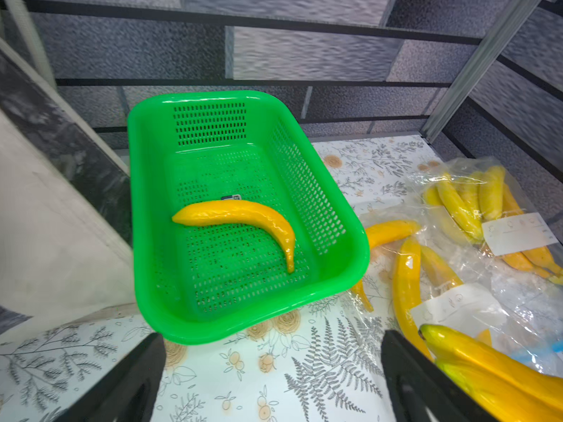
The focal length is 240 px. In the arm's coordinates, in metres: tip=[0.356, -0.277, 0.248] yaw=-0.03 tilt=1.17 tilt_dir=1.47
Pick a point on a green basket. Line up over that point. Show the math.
Green basket: pixel (214, 144)
Spot straight below the gripper: (237, 394)
Offset right in the image: about -0.076 m
Offset up in the image: about 0.366 m
Image right, in the arm's axes = (cos(yaw), sin(yaw)) = (cos(-0.03), sin(-0.03)) = (1.000, -0.030)
Image up, in the arm's axes = (-sin(yaw), cos(yaw)) = (0.030, 1.000)
Move = offset right * image right + offset up * image up = -0.076 * (1.000, -0.030) + 0.366 * (0.030, 1.000) = (-0.065, 0.368) m
New position = tip + move = (0.356, -0.277) + (-0.065, 0.368) = (0.291, 0.091) m
Distance to move = sqrt((-0.065)^2 + 0.368^2) = 0.374 m
Already lined up (within 0.02 m)? 0.374 >= 0.02, so no
